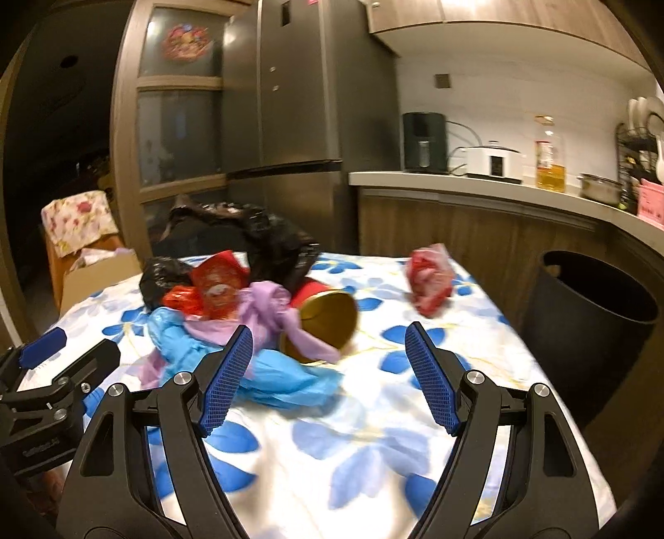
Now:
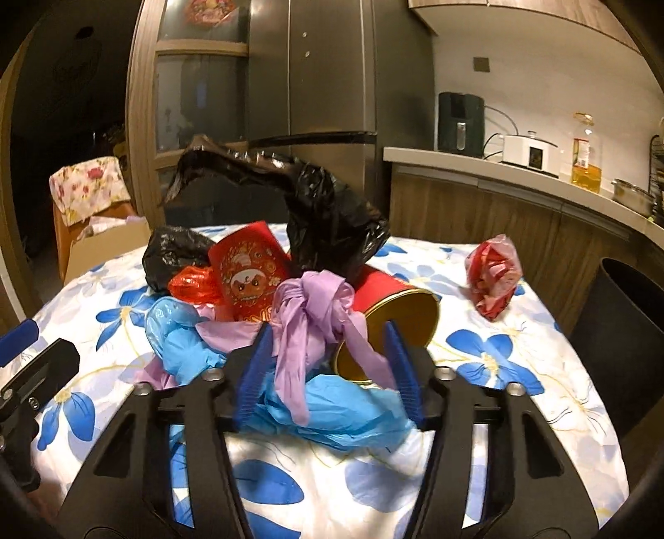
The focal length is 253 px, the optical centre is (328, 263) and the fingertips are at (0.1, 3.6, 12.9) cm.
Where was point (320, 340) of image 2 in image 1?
[267, 328]
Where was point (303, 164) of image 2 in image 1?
[250, 209]
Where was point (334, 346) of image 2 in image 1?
[278, 333]
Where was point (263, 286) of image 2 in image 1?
[229, 295]
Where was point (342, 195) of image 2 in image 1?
[280, 228]
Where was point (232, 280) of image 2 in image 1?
[208, 292]
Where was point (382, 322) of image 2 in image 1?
[310, 315]
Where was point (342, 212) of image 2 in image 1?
[281, 240]
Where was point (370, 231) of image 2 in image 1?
[303, 252]
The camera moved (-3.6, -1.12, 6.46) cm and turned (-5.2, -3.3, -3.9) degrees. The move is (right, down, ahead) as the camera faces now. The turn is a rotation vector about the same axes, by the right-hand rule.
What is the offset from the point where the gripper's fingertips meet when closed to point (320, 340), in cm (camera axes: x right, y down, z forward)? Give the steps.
In image 1: (267, 328)
Lens distortion: too large to triangulate
Depth ≈ 12.7 cm
Right of the camera = (x - centre x) · depth / focal length = (320 - 328) · 12.7 / 253 = -0.4 cm
Down from the camera = (y - centre y) · depth / focal length = (340 - 263) · 12.7 / 253 = 3.9 cm
Offset = (right, down, depth) - fingertips = (-0.4, 3.9, 12.7) - (0.1, 3.6, 12.9) = (-0.5, 0.3, -0.2) cm
Is that point where the fingertips would close? yes
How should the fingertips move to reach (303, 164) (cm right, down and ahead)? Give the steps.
In image 1: (250, 209)
Lens distortion: too large to triangulate
Depth ≈ 14.2 cm
Right of the camera ≈ -1.5 cm
Down from the camera ≈ -5.9 cm
Offset = (right, down, depth) - fingertips = (-1.5, -5.9, 14.2) - (0.1, 3.6, 12.9) = (-1.6, -9.5, 1.3) cm
Is that point where the fingertips would close? no
